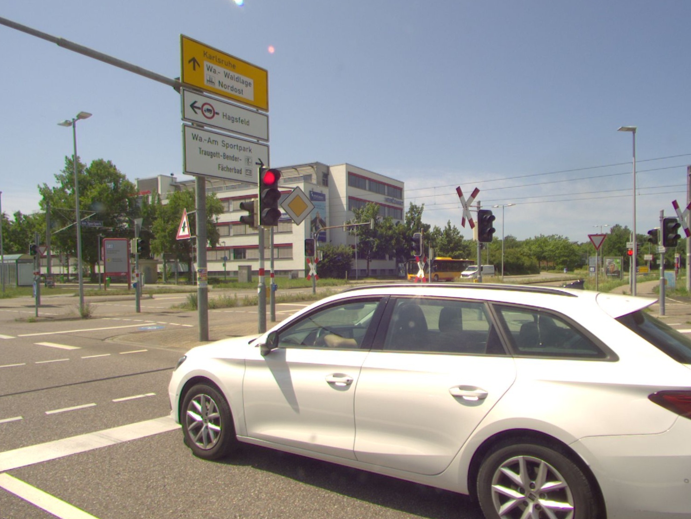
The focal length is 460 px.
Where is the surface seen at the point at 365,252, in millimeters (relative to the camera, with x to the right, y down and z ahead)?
(2827, -868, 60835)

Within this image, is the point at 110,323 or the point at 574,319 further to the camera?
the point at 110,323

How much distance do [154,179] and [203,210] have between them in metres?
26.9

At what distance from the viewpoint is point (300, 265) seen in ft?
188

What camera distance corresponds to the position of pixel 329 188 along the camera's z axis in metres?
61.7

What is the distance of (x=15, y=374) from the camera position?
741 cm

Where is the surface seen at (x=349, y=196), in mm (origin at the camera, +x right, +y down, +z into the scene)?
(625, -8241, 62313)

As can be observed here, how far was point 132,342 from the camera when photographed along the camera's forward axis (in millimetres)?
11013

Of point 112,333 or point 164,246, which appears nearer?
point 112,333

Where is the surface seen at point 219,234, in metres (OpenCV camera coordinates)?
(-14.83, -2.85, 55.87)

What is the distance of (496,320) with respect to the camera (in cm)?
270

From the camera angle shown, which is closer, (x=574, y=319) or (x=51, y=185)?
(x=574, y=319)

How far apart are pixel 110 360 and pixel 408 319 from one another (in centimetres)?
735

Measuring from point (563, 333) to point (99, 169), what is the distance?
6737 cm

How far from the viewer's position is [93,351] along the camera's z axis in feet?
31.8

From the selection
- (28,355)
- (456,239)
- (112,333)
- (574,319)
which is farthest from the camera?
(456,239)

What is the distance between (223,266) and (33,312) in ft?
145

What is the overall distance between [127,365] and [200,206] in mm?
46015

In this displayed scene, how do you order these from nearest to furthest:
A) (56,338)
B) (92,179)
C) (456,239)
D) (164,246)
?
(56,338)
(164,246)
(92,179)
(456,239)

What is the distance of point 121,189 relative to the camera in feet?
204

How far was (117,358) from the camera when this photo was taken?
8.86 m

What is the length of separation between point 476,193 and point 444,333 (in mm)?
10843

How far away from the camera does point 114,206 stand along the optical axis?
58813mm
